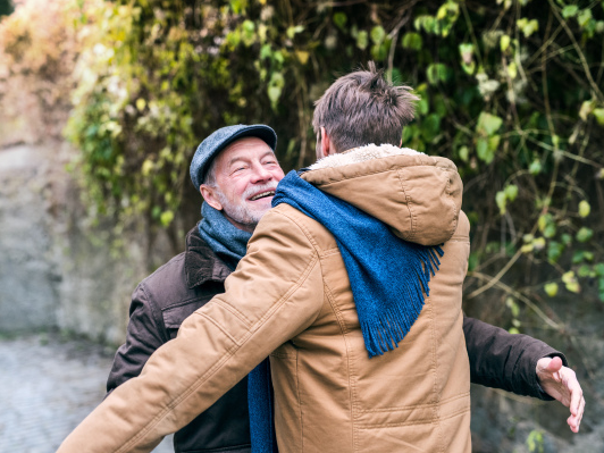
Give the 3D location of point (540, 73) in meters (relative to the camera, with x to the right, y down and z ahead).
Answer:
(1.17, -0.75, 2.85)

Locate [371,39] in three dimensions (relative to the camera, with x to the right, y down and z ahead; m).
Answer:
(0.36, -0.97, 3.00)

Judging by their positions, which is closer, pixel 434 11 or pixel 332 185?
pixel 332 185

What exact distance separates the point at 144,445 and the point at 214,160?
3.48 feet

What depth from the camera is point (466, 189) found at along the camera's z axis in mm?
3127

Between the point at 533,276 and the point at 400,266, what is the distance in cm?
195

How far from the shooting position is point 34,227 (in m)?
7.78

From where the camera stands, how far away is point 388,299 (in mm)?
1318

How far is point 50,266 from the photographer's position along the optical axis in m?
7.80

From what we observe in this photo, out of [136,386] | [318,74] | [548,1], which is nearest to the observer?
[136,386]

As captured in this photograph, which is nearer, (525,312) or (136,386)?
(136,386)

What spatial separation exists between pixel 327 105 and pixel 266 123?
252 cm

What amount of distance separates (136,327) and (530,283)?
213cm

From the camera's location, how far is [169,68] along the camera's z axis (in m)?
4.11

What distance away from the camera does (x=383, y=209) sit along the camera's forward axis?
1279 millimetres

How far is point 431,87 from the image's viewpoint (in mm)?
3061

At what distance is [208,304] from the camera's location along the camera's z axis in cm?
125

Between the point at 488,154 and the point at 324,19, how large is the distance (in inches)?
47.8

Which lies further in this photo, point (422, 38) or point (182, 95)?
point (182, 95)

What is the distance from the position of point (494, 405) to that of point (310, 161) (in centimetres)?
175

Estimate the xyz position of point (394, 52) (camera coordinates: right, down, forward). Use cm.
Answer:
(49, -92, 306)

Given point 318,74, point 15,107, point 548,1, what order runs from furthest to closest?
point 15,107
point 318,74
point 548,1

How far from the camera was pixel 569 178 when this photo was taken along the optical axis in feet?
9.23
